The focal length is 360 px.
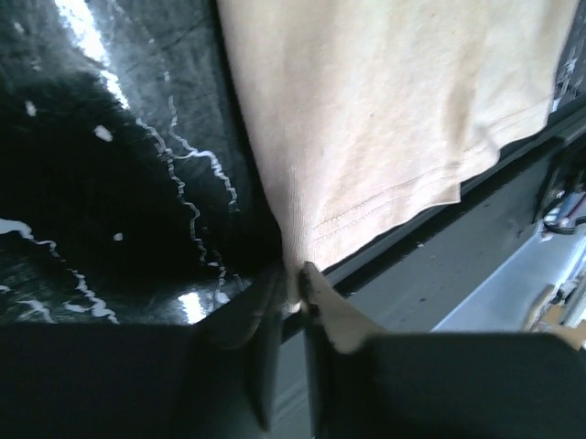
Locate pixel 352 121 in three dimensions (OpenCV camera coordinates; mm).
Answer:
(22, -38, 133)

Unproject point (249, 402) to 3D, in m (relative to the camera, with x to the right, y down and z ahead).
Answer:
(-0.008, 0.033, 0.065)

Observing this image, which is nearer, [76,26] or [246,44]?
[76,26]

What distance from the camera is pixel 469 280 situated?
325 millimetres

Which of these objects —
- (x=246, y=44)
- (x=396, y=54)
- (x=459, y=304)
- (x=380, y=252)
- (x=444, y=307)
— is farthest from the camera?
(x=459, y=304)

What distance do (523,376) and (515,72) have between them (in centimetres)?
21.6

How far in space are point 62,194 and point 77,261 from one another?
0.020 meters

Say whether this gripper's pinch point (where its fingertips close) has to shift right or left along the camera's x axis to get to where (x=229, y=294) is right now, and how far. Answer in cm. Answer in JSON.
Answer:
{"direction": "left", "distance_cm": 2.4}

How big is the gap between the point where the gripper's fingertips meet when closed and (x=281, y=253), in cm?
0.7

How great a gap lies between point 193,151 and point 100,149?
0.082 feet

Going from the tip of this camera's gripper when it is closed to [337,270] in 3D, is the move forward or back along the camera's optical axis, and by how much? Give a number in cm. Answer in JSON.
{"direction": "forward", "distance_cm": 4.2}

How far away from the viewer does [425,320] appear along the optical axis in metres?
0.295

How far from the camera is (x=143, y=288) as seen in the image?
11.5cm

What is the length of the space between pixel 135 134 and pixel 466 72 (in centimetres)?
15.0

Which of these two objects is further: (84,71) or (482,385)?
(84,71)

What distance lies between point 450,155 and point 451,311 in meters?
0.200

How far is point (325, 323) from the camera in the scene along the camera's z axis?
0.267ft

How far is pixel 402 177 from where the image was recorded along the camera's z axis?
0.553ft

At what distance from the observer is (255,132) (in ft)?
0.364

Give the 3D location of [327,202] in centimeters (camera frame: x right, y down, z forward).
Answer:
(1.3, -0.8, 14.2)

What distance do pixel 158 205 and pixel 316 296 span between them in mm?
53

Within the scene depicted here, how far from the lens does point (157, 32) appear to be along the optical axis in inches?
3.37

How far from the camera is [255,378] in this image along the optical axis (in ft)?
0.231

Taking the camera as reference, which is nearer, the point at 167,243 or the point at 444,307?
the point at 167,243

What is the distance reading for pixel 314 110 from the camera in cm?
11.7

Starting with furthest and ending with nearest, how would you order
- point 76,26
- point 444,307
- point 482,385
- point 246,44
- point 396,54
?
1. point 444,307
2. point 396,54
3. point 246,44
4. point 76,26
5. point 482,385

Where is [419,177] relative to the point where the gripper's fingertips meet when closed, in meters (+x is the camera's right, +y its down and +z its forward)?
(0.064, -0.042, 0.028)
